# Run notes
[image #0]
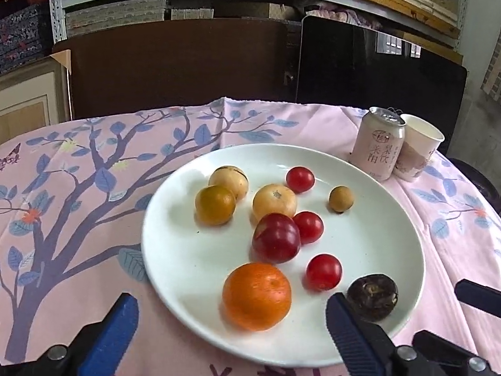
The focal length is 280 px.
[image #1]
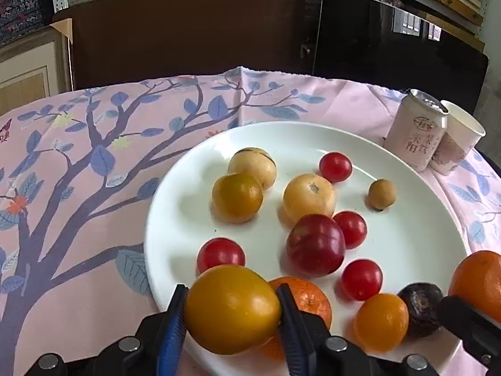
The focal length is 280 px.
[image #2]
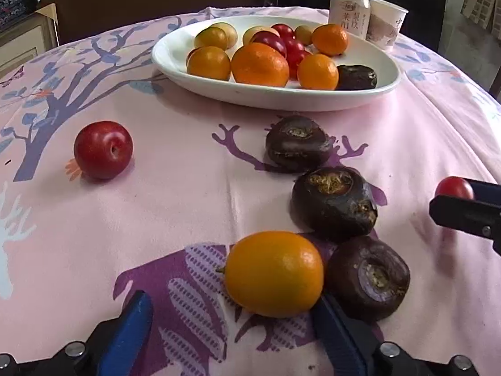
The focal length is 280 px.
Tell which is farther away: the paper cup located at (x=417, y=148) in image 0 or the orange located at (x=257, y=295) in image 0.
The paper cup

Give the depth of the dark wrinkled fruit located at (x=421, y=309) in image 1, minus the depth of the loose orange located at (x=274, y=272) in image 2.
4.6 cm

